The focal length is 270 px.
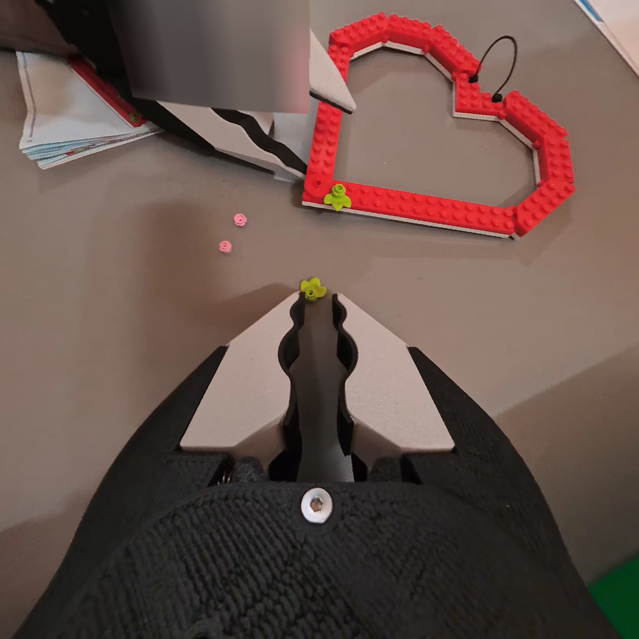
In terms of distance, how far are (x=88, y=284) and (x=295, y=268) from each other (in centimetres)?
12.6

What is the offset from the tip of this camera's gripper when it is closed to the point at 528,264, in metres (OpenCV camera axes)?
(0.130, -0.021, 0.013)

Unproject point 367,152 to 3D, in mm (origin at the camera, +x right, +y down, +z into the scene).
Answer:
(33, -116, 186)

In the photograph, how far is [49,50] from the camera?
195mm

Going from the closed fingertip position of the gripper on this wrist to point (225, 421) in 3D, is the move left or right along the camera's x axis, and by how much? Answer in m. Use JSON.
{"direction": "left", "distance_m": 0.024}

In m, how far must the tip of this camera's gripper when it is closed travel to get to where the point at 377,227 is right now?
0.063

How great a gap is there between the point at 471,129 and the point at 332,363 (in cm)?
19.3

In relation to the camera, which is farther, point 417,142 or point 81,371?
point 417,142

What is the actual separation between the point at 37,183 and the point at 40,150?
2.1cm

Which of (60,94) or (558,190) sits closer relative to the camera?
(558,190)

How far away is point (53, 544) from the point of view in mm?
131

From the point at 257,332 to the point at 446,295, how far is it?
11.9 centimetres

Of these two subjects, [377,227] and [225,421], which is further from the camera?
[377,227]

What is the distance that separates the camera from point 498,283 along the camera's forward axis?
6.45 inches

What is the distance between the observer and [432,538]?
46 millimetres

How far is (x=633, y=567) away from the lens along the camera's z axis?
0.409 ft

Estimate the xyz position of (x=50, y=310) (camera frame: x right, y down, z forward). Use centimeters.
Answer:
(-16.0, -0.5, 15.9)

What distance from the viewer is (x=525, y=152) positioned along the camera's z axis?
18.6 cm

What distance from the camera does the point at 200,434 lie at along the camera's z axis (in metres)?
0.067

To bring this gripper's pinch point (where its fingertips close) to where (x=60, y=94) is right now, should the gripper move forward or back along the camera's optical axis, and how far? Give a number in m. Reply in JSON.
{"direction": "forward", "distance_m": 0.042}

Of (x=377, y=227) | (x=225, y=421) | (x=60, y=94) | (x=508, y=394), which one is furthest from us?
(x=60, y=94)

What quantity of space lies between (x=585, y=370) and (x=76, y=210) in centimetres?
32.6

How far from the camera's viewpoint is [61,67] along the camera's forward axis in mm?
200

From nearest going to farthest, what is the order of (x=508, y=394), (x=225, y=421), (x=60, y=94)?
(x=225, y=421)
(x=508, y=394)
(x=60, y=94)

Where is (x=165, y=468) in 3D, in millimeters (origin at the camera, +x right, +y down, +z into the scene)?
(-34, 33, 60)

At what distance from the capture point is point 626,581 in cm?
12.0
